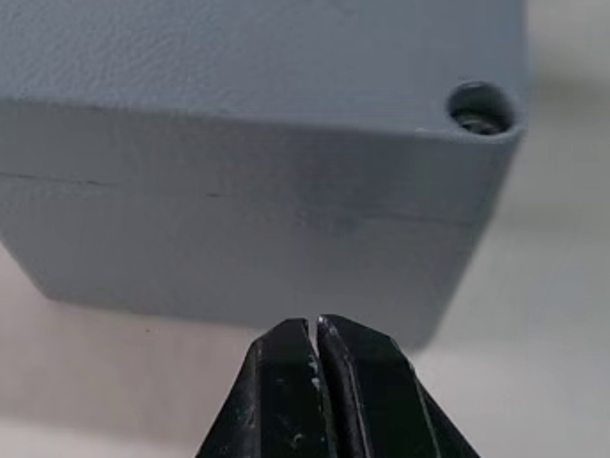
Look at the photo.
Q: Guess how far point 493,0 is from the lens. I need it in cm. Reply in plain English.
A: It's roughly 9 cm from the lens.
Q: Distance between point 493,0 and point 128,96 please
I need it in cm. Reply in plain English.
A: Somewhere around 5 cm.
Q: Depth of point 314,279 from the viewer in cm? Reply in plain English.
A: Around 11 cm.
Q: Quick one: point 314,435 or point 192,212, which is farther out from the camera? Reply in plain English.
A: Point 192,212 is farther.
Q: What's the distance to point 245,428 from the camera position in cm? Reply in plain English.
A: About 7 cm.
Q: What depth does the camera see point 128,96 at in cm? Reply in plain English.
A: The depth is 8 cm.
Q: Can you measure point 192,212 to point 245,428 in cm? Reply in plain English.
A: It's about 4 cm.
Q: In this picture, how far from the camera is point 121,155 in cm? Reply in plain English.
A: Maybe 9 cm.
